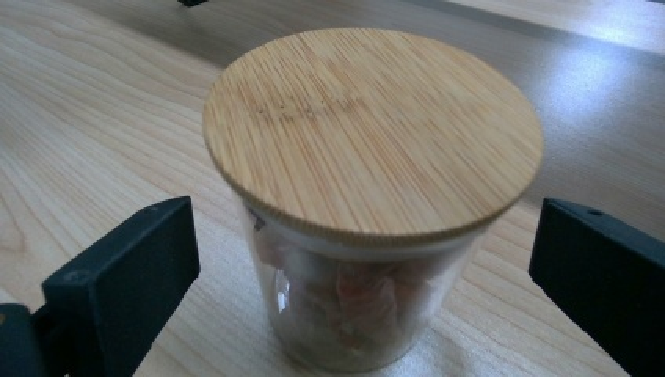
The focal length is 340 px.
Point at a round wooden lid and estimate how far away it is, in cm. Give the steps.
Pixel: (375, 135)
Opposite edges: (206, 137), (541, 137)
Apparent span = 541 − 206 = 335 px
Physical span ≈ 7.0 cm
Depth = focal length × physical span / apparent span = 340 × 7.0 / 335 = 7.1 cm
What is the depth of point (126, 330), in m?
0.06
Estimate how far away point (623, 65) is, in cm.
27.2
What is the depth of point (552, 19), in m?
0.34
